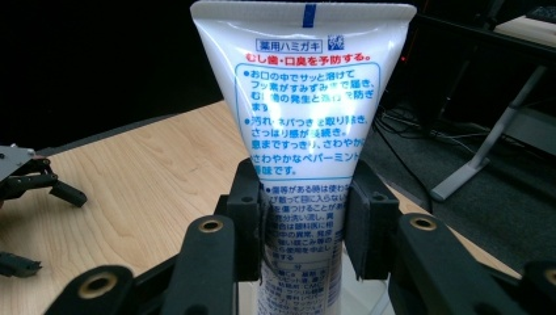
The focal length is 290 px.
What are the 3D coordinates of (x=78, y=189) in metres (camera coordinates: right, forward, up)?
(-0.280, 0.397, -0.045)

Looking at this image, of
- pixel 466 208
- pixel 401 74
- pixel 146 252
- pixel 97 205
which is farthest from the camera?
pixel 401 74

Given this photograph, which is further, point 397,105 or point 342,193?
point 397,105

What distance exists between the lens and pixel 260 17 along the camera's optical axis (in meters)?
0.073

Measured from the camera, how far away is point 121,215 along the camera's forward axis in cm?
36.9

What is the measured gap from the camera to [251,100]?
2.96 inches

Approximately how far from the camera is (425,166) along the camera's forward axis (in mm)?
1615

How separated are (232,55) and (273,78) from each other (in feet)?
0.040

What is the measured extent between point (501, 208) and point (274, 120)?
5.722 ft

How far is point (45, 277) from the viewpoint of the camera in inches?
11.92

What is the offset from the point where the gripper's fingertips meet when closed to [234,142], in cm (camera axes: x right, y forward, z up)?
(-8.5, 38.9, 3.3)

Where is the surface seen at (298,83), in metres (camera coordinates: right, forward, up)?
(0.005, 0.074, 0.019)

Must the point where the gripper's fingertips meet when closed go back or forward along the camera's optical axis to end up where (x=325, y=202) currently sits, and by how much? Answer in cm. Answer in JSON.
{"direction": "back", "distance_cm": 3.1}

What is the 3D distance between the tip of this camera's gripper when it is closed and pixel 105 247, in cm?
32.3

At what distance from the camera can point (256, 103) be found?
7.5 cm

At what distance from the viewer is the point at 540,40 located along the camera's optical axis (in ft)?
2.864

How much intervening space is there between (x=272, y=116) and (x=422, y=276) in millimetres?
50

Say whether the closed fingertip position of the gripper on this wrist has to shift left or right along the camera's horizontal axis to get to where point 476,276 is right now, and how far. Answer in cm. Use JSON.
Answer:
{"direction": "right", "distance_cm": 2.8}

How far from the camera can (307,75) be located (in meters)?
0.074

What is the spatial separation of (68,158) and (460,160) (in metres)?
1.866

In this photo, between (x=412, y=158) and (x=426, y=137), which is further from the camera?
(x=426, y=137)

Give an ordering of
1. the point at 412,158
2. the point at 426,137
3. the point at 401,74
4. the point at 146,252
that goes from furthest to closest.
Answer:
the point at 401,74
the point at 426,137
the point at 412,158
the point at 146,252

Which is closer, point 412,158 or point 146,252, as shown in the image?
point 146,252

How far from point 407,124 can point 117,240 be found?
193.8cm

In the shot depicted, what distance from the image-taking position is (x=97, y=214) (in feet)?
1.209

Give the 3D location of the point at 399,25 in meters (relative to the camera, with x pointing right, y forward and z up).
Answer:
(0.031, 0.073, 0.034)

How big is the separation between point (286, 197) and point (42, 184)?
38.7 centimetres
